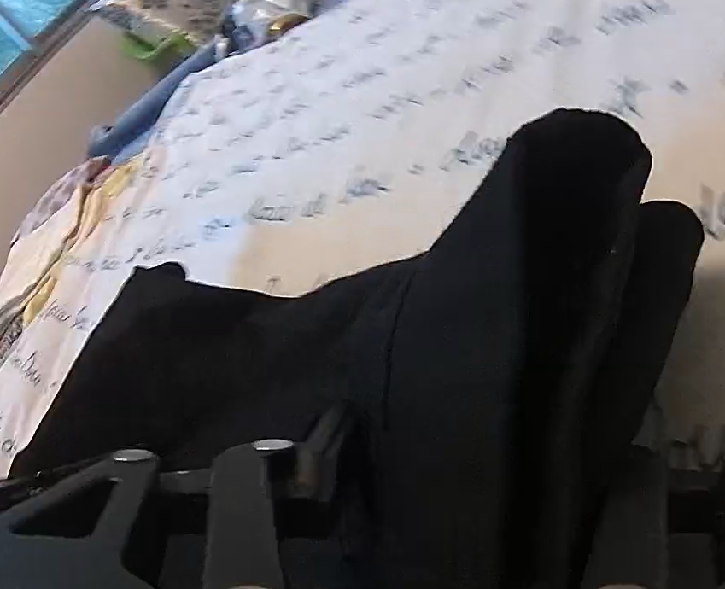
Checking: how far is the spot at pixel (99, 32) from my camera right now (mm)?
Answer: 2310 millimeters
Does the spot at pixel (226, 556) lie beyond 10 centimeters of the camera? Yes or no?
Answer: No
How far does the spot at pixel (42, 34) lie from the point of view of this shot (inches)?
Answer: 88.3 inches
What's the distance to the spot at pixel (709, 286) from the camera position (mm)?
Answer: 140 millimeters
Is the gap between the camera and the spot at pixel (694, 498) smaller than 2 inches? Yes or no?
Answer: No
